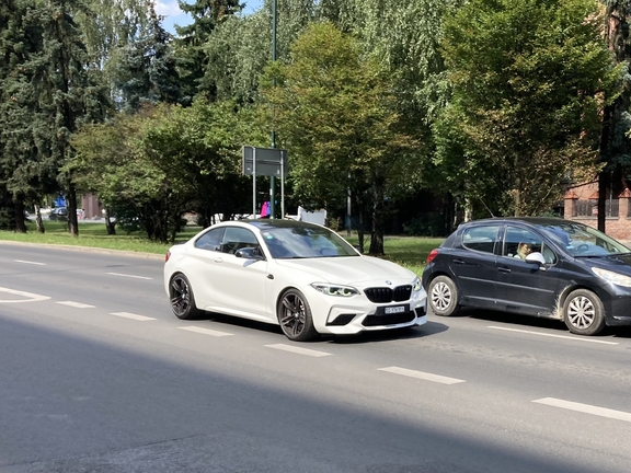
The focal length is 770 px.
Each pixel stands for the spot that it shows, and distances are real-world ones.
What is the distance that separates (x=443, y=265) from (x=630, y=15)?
17.3 metres

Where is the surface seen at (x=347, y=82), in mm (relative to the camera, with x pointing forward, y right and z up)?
(22098, 931, 4436)

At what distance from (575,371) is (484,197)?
14.5m

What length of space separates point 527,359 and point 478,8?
12.9 m

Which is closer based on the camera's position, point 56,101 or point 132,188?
point 132,188

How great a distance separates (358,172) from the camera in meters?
23.7

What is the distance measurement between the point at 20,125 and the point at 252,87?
1827 cm

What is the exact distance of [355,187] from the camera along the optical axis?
25.4 m

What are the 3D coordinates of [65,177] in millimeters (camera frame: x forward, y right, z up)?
(41099, -13437, 3146)

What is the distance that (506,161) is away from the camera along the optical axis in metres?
19.8

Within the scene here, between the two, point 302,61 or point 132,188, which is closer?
point 302,61

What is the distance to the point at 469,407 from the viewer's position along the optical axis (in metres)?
6.42

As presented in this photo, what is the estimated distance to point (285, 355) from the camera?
865 cm

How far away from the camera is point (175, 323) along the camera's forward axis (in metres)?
10.9

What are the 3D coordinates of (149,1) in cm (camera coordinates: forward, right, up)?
(5317, -1152, 1631)

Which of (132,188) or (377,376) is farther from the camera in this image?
(132,188)

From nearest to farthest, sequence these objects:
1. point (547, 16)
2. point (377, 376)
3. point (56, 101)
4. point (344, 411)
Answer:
1. point (344, 411)
2. point (377, 376)
3. point (547, 16)
4. point (56, 101)

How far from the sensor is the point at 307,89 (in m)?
21.9

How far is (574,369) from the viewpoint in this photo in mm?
8035

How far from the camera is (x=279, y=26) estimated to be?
29760 mm

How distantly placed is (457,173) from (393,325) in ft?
45.0

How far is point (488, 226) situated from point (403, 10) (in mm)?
13664

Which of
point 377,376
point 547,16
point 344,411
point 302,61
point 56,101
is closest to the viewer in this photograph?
point 344,411
